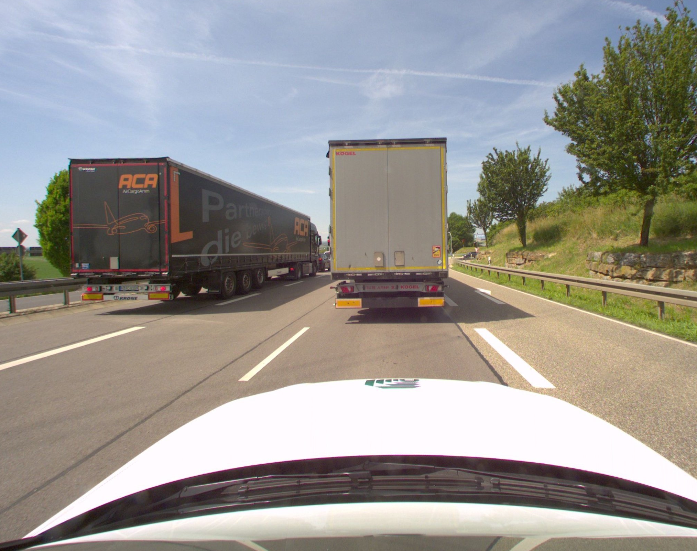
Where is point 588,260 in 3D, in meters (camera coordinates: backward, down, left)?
(-13.68, -0.65, -10.72)

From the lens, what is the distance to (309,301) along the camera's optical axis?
36.4 ft

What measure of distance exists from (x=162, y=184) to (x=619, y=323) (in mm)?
10901

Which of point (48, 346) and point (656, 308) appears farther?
point (656, 308)

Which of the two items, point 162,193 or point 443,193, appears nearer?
point 443,193

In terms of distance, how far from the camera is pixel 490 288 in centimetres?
1393

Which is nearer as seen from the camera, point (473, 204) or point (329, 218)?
point (329, 218)

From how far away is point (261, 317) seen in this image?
28.3 ft

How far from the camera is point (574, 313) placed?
25.4 feet

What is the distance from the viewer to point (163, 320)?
895 centimetres

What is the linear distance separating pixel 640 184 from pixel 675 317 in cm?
529

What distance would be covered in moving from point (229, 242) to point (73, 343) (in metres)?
6.03

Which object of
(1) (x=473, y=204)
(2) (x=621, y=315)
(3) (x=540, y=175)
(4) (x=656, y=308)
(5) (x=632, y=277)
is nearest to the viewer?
(2) (x=621, y=315)

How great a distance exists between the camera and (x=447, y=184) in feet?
22.1

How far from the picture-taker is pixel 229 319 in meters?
8.49

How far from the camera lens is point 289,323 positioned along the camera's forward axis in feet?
25.2

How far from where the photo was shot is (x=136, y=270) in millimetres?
9124

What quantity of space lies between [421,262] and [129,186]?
757 centimetres

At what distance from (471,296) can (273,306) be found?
659 centimetres

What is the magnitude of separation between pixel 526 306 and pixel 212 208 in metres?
9.85

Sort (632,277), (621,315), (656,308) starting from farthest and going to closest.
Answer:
1. (632,277)
2. (656,308)
3. (621,315)

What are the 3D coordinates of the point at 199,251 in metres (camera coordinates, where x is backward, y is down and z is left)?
(-10.08, -0.69, 4.18)

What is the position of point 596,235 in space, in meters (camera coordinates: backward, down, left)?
(-16.25, -2.06, -13.23)
